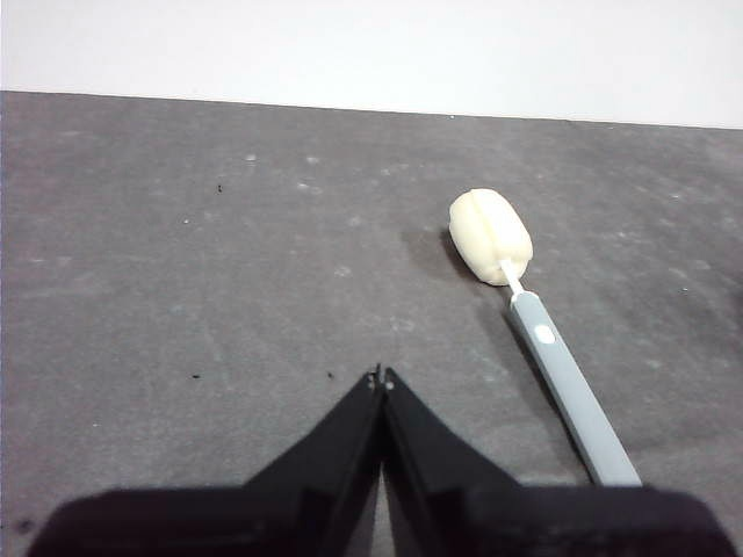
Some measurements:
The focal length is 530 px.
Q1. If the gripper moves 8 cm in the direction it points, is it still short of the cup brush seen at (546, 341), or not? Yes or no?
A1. yes

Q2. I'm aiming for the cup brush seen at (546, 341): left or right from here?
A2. right

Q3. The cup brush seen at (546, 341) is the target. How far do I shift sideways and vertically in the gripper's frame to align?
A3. 10.1 cm to the right, 7.6 cm down

